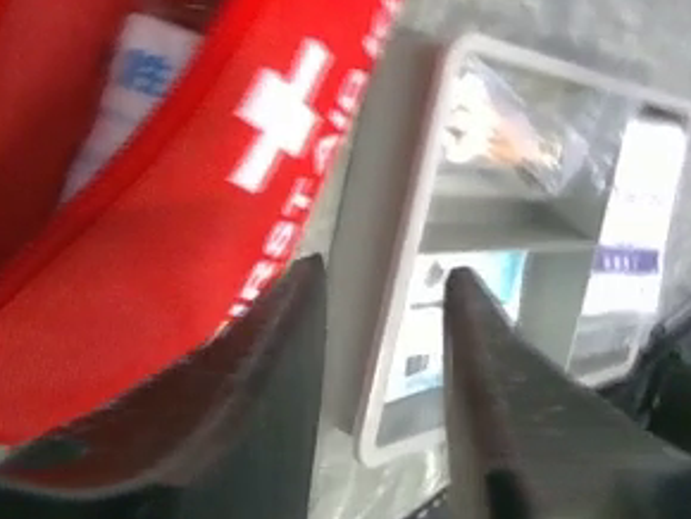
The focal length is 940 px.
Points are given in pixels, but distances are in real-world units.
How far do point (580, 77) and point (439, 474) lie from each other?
0.619ft

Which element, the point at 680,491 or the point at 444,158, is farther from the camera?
the point at 444,158

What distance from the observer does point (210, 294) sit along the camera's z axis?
22.3 centimetres

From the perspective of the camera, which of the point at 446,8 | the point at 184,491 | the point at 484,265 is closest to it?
the point at 184,491

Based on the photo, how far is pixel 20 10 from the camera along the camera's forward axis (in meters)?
0.20

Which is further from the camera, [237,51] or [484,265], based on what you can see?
[484,265]

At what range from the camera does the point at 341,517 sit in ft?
1.22

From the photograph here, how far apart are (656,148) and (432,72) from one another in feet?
0.63

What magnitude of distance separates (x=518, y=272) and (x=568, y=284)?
27mm

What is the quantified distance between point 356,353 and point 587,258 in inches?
6.03

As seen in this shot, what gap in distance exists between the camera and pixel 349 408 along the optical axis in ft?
1.02

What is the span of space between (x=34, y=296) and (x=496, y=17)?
228mm

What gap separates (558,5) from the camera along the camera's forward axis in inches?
15.26

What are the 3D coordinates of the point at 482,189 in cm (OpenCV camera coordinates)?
(5.6, -2.9, 37.7)

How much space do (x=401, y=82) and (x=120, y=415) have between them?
22.0 centimetres

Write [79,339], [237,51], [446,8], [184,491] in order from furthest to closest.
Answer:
1. [446,8]
2. [79,339]
3. [237,51]
4. [184,491]

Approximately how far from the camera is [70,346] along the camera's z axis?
0.661 feet

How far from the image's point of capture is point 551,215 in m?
0.41

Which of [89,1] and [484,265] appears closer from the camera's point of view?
[89,1]

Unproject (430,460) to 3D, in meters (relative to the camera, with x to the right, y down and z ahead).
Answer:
(0.038, 0.087, 0.415)

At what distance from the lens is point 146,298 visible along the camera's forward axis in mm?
208

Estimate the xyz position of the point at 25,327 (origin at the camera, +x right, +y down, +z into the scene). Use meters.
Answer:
(-0.063, 0.013, 0.191)

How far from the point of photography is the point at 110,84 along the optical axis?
21.5cm
